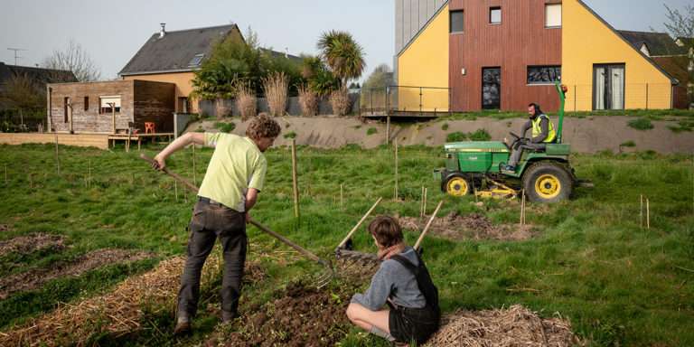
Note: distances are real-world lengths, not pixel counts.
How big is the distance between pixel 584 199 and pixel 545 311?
252 inches

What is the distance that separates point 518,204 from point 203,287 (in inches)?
251

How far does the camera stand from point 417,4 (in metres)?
38.6

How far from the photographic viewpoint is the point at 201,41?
3888 cm

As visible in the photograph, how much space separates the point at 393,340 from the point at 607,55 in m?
23.5

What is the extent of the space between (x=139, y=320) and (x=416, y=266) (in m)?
2.59

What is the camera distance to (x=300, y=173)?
15.1m

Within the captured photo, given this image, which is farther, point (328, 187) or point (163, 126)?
point (163, 126)

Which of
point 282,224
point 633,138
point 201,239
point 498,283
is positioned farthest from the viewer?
point 633,138

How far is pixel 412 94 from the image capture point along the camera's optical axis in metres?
26.3

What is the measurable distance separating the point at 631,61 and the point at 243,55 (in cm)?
1877

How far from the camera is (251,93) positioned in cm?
2836

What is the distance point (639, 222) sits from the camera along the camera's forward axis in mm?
8383

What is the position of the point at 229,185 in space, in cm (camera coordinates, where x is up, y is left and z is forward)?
(-10, 101, 491)

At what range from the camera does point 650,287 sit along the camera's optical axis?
5.83m

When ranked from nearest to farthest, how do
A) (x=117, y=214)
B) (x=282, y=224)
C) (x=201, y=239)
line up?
(x=201, y=239) < (x=282, y=224) < (x=117, y=214)

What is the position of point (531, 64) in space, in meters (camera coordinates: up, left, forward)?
(4.79, -8.13, 25.12)

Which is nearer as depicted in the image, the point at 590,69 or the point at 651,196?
the point at 651,196

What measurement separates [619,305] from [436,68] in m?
22.2

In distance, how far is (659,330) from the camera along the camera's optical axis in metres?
4.68

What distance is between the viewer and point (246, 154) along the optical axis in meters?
4.93

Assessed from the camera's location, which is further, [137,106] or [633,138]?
[137,106]

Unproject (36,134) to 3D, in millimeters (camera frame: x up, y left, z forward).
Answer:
(1999, 15781, 29031)
